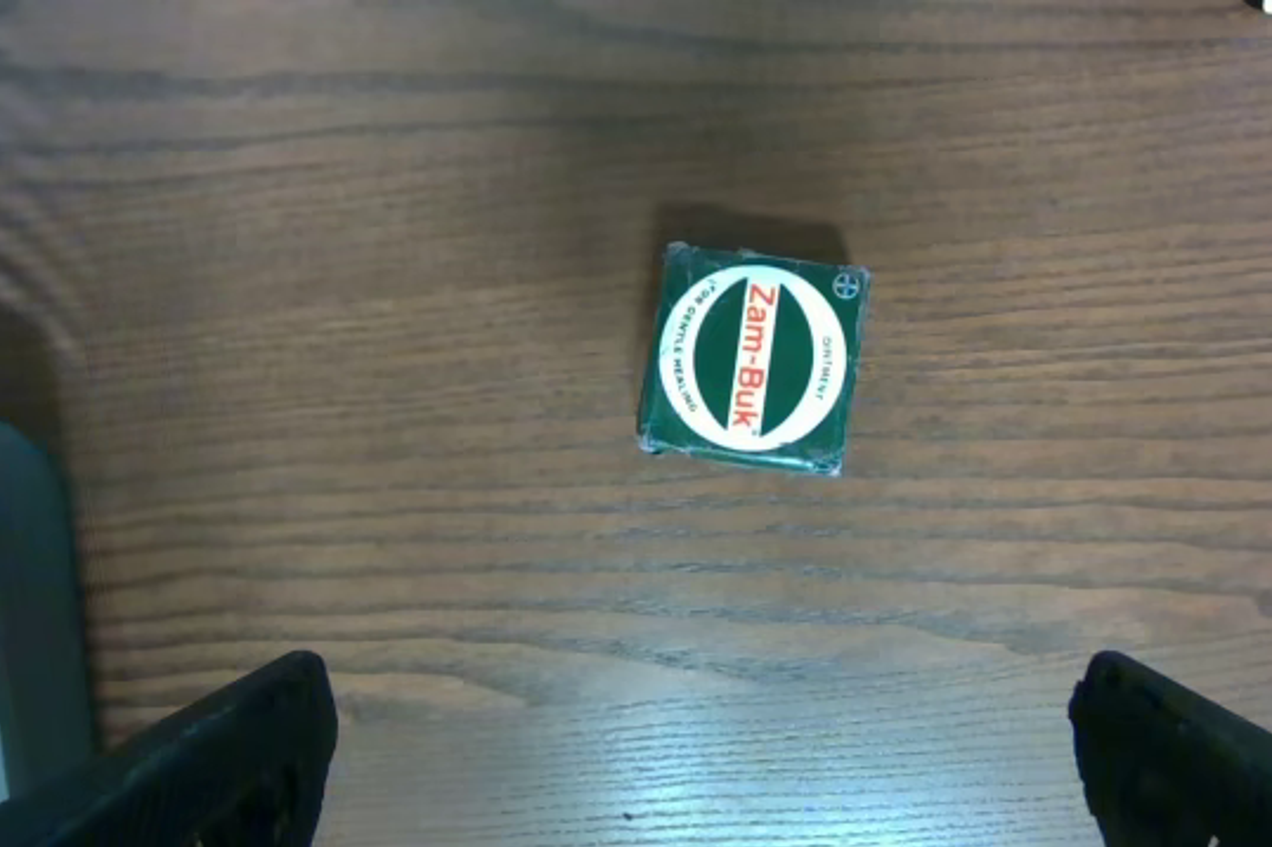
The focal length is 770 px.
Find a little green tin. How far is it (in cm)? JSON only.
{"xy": [750, 379], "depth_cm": 23.0}
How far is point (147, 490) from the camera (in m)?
0.266
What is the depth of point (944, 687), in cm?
25.0
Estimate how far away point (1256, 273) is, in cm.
24.8
